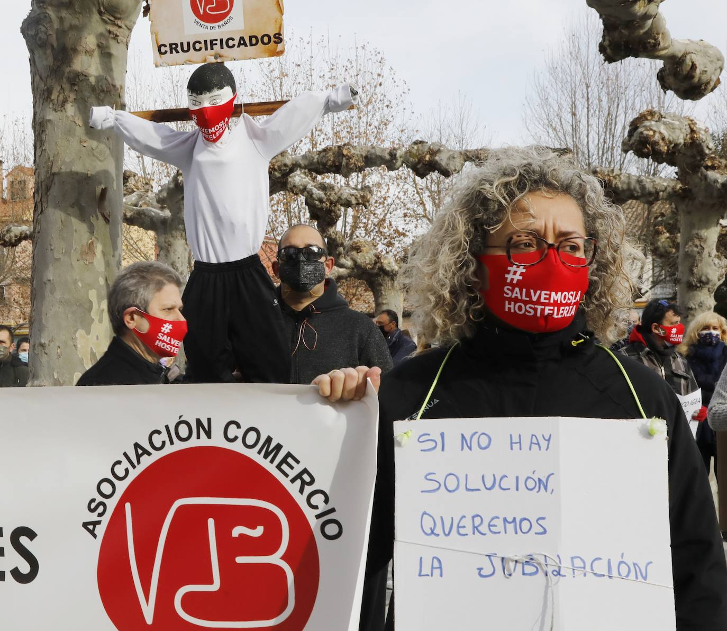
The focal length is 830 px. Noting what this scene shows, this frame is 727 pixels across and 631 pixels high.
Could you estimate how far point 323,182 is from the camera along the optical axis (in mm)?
13367

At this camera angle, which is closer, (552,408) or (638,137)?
(552,408)

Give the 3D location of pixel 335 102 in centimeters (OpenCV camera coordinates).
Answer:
(-13, -100, 389)

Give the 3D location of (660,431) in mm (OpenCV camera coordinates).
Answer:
(597, 234, 1667)

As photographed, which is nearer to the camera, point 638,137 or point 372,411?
point 372,411

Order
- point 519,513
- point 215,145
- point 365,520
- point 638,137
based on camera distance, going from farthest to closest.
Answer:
point 638,137, point 215,145, point 365,520, point 519,513

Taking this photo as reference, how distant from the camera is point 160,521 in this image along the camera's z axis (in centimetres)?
210

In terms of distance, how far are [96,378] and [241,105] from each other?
154 centimetres

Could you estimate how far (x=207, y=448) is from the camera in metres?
2.11

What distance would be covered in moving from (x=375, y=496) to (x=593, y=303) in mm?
712

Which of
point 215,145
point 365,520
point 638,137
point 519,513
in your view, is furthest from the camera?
point 638,137

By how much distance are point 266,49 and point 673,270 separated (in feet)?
78.1

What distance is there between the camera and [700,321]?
783cm

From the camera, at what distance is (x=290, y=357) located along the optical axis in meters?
3.85

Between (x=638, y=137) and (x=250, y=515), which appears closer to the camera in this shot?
(x=250, y=515)

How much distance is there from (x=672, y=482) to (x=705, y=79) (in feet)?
28.7

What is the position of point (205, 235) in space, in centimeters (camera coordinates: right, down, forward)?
(-72, -36, 376)

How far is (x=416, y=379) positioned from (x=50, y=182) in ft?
12.8

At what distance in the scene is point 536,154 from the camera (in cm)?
204

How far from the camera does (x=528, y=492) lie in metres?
1.67

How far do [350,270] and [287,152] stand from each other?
486cm

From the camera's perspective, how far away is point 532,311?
72.1 inches

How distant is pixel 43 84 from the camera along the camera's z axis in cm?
514
